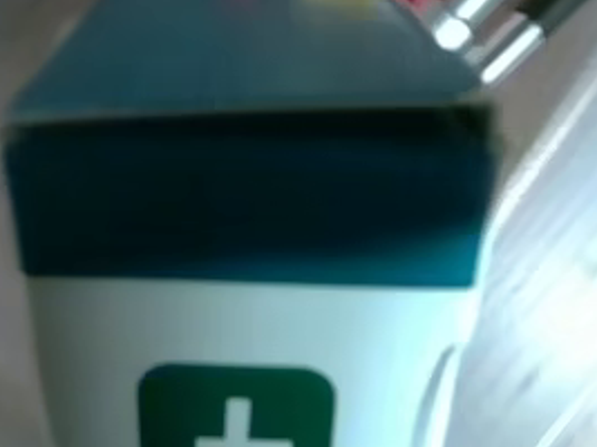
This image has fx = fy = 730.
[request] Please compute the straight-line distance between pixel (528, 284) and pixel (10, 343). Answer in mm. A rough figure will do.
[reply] In the real scene, pixel (528, 284) and pixel (10, 343) are separated by 164 millimeters, point to point.
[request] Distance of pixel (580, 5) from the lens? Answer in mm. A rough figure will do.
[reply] Looking through the camera, pixel (580, 5) is about 197 millimeters away.
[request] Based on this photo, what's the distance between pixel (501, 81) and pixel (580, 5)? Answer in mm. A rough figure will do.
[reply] The Euclidean distance from pixel (501, 81) to pixel (580, 5) measures 28 millimeters.
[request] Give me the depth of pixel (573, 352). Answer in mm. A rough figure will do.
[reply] Pixel (573, 352) is at a depth of 225 millimeters.
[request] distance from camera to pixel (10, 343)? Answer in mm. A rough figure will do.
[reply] The distance between the lens and pixel (10, 343) is 234 millimeters.
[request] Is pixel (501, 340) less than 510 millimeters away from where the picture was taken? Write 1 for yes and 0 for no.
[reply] 1
